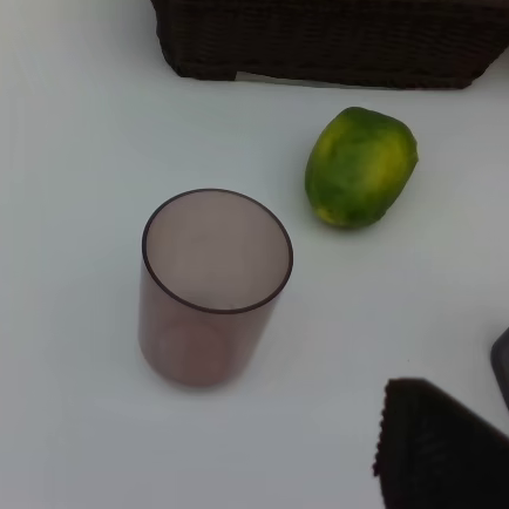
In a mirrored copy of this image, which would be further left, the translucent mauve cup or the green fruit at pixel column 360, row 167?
the green fruit
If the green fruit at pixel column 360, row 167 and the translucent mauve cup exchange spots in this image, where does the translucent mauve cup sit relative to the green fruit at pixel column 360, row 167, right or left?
right
